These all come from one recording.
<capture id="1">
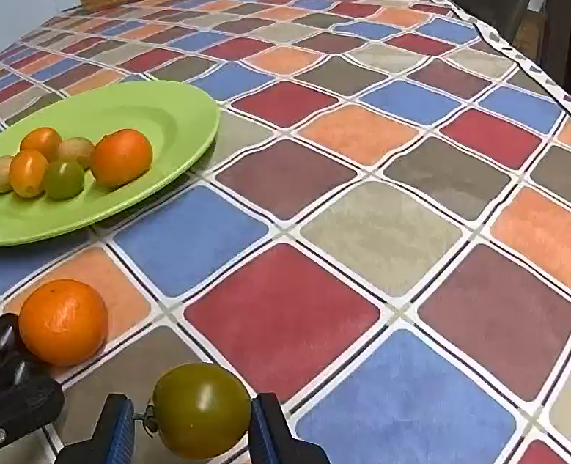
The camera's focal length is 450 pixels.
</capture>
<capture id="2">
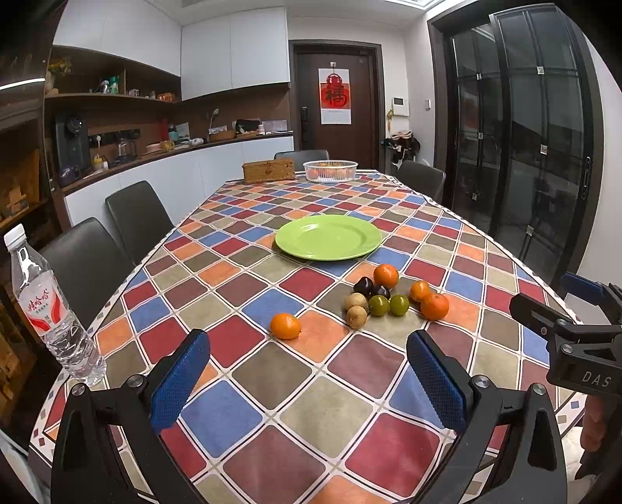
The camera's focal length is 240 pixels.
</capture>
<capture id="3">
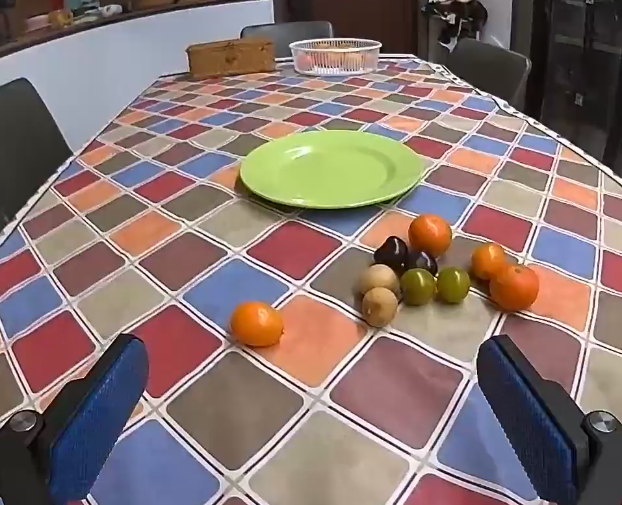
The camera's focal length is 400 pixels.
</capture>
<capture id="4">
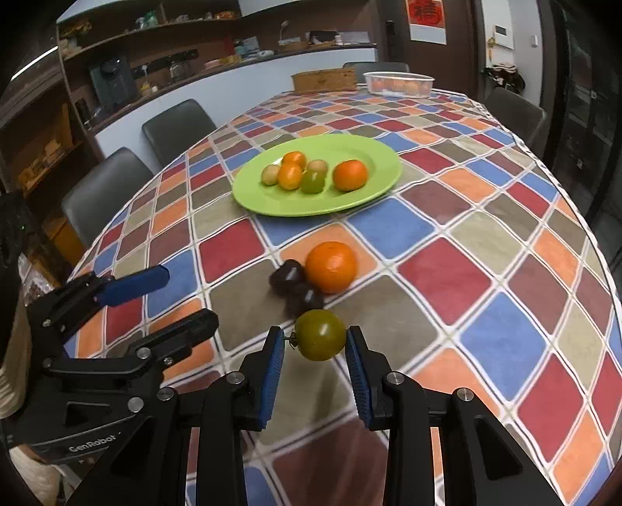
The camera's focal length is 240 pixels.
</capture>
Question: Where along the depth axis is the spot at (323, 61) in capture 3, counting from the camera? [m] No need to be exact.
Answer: about 0.98 metres

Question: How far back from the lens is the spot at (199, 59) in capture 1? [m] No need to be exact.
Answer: about 0.48 metres

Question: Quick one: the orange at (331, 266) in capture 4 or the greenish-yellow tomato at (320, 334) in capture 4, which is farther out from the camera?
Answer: the orange

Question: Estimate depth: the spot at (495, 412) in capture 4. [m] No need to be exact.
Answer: about 0.10 metres

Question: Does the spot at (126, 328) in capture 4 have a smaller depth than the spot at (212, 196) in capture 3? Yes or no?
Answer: yes

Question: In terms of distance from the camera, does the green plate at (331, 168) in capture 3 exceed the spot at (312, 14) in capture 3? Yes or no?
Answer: no

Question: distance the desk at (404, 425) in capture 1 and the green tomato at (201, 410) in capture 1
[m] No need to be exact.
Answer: about 0.09 metres

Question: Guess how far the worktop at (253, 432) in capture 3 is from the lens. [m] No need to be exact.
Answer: about 0.22 metres

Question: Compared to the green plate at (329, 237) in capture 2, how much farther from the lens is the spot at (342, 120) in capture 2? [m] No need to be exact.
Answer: about 1.75 metres

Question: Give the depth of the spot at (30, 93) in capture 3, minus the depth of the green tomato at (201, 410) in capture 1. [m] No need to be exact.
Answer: 0.87 metres

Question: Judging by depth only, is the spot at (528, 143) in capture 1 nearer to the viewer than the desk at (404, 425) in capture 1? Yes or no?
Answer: no

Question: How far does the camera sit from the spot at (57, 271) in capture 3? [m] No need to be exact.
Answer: about 0.36 metres

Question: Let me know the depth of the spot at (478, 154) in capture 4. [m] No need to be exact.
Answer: about 0.31 metres

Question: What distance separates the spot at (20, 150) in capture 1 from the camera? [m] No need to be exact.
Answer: about 0.30 metres

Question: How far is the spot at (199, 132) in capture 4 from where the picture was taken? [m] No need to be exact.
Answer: about 0.96 metres

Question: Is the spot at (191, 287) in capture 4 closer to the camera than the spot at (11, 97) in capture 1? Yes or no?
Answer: yes

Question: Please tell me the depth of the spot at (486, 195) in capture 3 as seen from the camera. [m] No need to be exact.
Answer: about 0.44 metres

